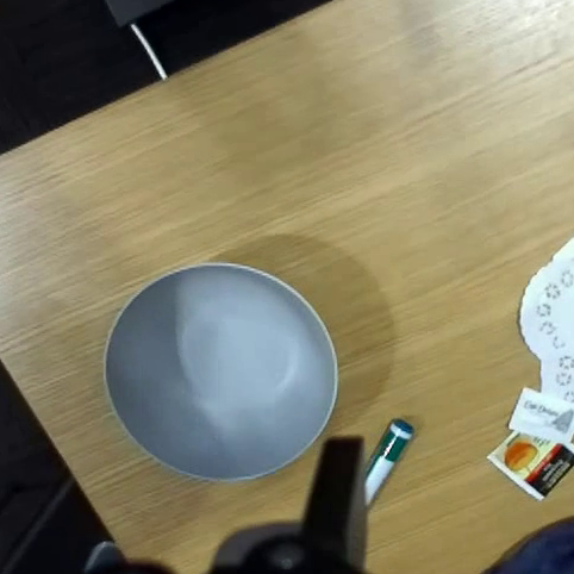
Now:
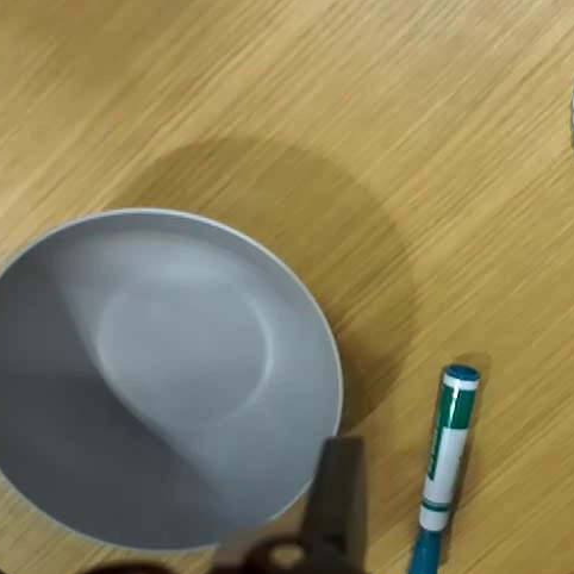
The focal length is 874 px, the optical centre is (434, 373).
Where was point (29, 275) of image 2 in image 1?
[166, 282]
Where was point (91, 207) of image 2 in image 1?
[214, 249]
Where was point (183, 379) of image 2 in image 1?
[229, 371]
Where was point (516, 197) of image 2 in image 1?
[472, 331]
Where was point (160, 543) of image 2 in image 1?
[185, 468]
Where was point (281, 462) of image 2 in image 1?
[274, 443]
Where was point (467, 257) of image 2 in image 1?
[430, 357]
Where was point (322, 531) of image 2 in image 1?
on the gripper
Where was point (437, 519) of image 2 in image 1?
hidden
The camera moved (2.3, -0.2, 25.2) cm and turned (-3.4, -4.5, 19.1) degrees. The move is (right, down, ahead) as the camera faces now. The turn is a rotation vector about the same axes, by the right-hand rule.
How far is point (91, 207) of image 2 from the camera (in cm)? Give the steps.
Same point in image 1: (214, 249)
Lens distortion: small
Without the rotation = (214, 249) rotated by (3.4, 4.5, -19.1) degrees = (247, 266)
Disparity in x = 247 - 91 = 156 px
Pixels from centre = 247 - 434 = -187 px
Depth = (focal length · move right - pixels from centre · move ahead) / disparity = (874 · 2.3 - (-187) · 25.2) / 156 = (2010.2 - (-4712.4)) / 156 = 6722.6 / 156 = 43.1 cm
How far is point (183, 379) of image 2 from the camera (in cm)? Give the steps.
Same point in image 1: (229, 371)
Lens distortion: small
Without the rotation = (229, 371) rotated by (3.4, 4.5, -19.1) degrees = (301, 375)
Disparity in x = 301 - 183 = 118 px
Pixels from centre = 301 - 434 = -133 px
Depth = (focal length · move right - pixels from centre · move ahead) / disparity = (874 · 2.3 - (-133) · 25.2) / 118 = (2010.2 - (-3351.6)) / 118 = 5361.8 / 118 = 45.4 cm
